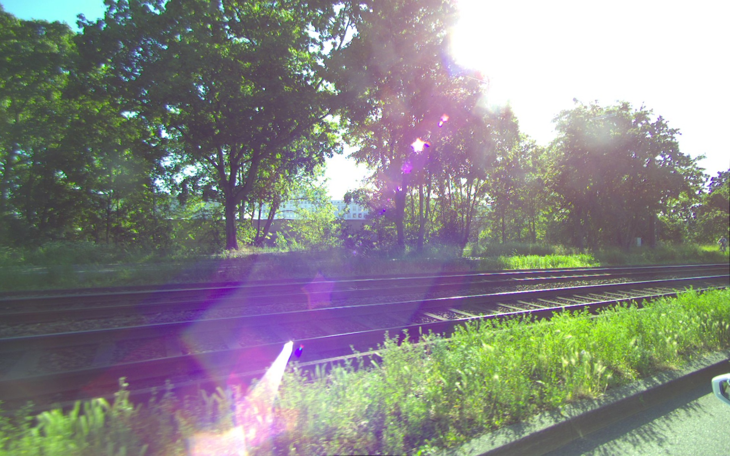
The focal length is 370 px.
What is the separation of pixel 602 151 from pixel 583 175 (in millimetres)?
2014

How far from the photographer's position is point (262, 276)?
31.0 ft

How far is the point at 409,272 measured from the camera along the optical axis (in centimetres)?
1152

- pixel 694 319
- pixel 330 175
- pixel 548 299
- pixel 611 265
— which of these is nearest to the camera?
pixel 694 319

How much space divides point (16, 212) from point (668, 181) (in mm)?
39946

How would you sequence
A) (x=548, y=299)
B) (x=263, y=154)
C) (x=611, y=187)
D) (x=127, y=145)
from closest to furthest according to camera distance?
1. (x=548, y=299)
2. (x=263, y=154)
3. (x=127, y=145)
4. (x=611, y=187)

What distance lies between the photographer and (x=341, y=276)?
1036 centimetres

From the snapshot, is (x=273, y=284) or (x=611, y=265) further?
(x=611, y=265)

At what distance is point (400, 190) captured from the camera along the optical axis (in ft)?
87.6

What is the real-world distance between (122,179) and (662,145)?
40876mm

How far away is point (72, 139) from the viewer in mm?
17212

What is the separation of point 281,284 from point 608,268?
13.9 meters

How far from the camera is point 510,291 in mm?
8234

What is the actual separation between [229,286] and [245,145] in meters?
15.6

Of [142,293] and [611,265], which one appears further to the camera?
[611,265]

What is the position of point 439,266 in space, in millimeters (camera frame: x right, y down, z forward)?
(2394, 1164, 12466)

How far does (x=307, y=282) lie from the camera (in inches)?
356

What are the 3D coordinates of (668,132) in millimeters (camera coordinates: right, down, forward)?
(24213, -7583, 30183)

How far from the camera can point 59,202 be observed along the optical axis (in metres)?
21.1

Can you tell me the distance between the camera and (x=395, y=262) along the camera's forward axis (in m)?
11.9

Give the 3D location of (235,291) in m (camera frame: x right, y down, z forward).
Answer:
(-2.88, 1.27, 8.11)

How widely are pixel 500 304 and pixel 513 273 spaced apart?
596cm
